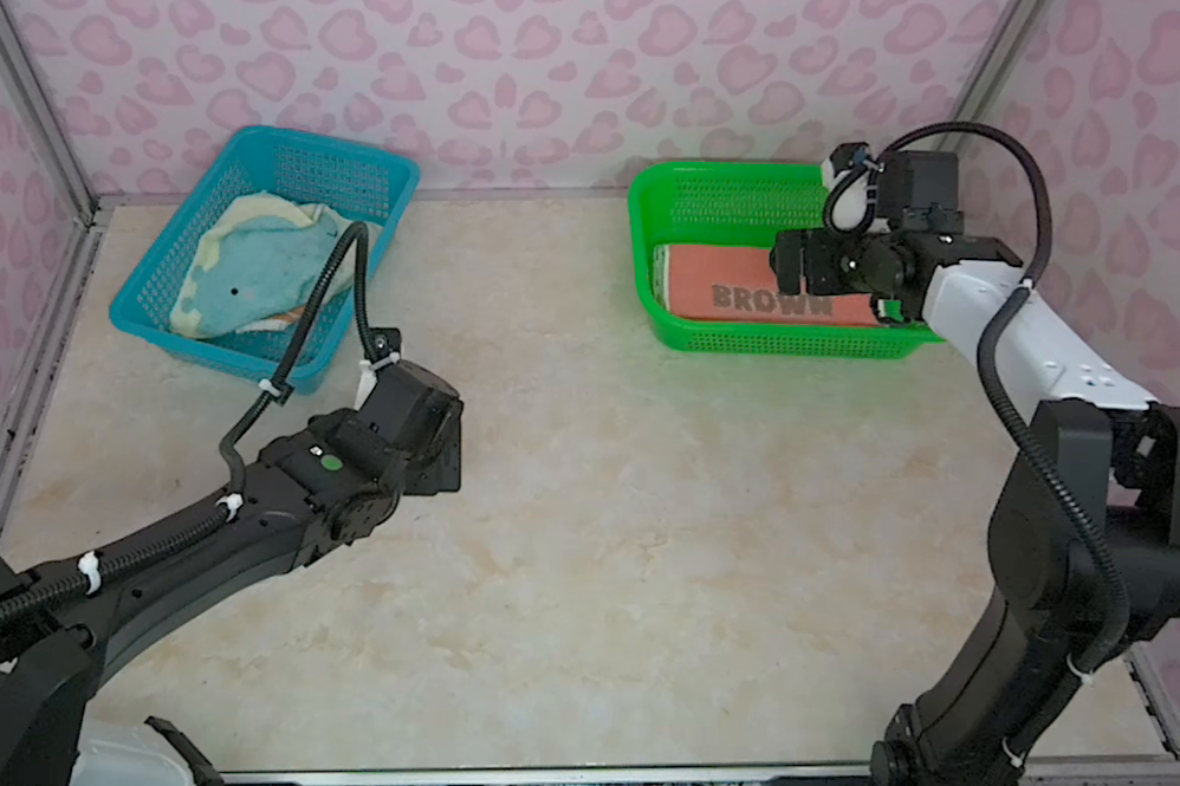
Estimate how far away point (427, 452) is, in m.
0.689
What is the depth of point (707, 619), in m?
0.864
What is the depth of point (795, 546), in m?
0.912
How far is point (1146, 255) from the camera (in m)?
0.889
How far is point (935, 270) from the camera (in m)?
0.667
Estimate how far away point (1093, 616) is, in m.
0.508
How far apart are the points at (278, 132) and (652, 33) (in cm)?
49.9
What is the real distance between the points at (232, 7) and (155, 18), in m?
0.095
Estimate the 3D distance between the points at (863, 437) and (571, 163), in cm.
50.7
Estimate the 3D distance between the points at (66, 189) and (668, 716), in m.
0.988
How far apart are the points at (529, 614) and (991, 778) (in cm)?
39.3
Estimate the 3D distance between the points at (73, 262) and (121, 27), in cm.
34.6
